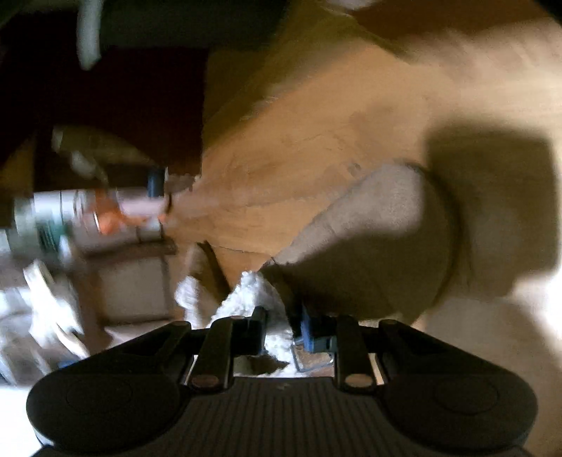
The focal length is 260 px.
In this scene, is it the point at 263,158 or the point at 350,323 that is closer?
the point at 350,323

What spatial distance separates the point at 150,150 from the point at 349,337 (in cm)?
62.8

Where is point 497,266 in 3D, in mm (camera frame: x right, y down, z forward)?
(128, 14, 117)

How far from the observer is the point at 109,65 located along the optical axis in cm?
46.0

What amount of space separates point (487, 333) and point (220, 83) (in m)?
0.569

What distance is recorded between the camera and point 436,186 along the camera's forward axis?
5.46 inches

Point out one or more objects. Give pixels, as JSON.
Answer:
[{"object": "boot", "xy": [386, 225]}]

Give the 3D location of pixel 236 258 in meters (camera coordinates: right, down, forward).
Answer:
(-0.079, 0.027, 0.452)

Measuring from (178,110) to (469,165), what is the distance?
2.139 ft

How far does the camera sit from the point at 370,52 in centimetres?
16.4

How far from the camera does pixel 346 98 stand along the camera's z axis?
7.81 inches

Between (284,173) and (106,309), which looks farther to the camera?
(106,309)

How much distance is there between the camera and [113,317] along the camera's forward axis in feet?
3.590

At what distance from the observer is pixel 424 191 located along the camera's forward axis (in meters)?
0.132

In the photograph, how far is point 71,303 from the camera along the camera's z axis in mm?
704

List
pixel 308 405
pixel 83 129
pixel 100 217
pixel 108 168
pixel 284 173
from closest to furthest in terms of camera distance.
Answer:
1. pixel 308 405
2. pixel 284 173
3. pixel 83 129
4. pixel 108 168
5. pixel 100 217

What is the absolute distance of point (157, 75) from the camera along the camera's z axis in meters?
0.534

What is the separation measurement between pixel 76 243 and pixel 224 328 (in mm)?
1382
